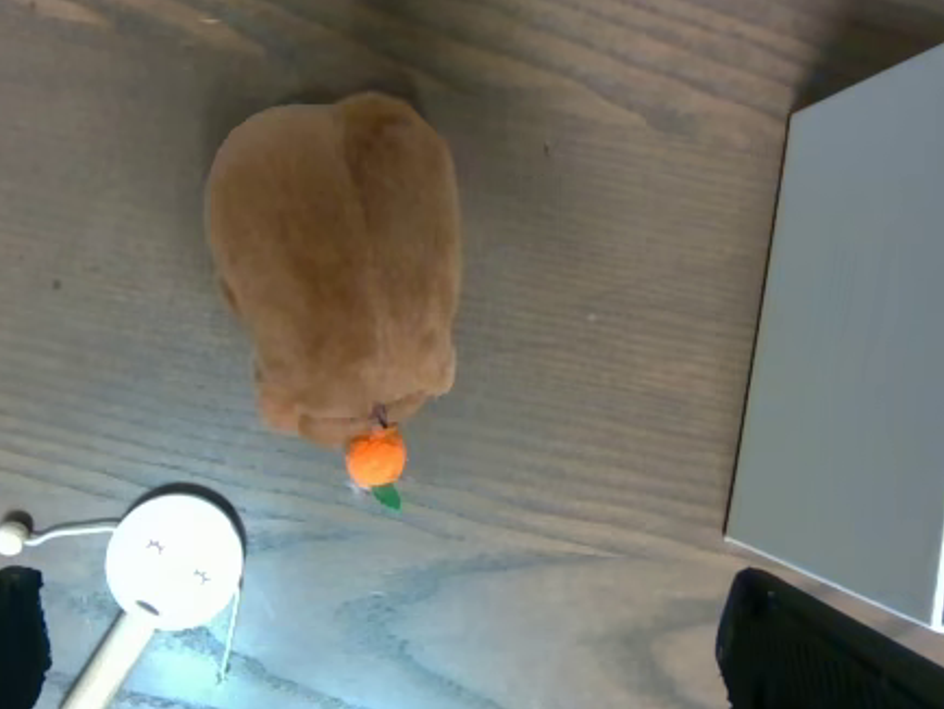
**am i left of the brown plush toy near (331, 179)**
No

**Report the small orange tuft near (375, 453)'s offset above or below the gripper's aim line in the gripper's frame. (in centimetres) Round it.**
6 centimetres down

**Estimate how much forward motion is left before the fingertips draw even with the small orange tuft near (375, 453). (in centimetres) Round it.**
13 centimetres

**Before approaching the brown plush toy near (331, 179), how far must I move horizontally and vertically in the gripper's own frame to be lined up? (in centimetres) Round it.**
1 centimetre left / 3 centimetres up

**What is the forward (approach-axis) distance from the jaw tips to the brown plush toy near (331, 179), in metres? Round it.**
0.13 metres

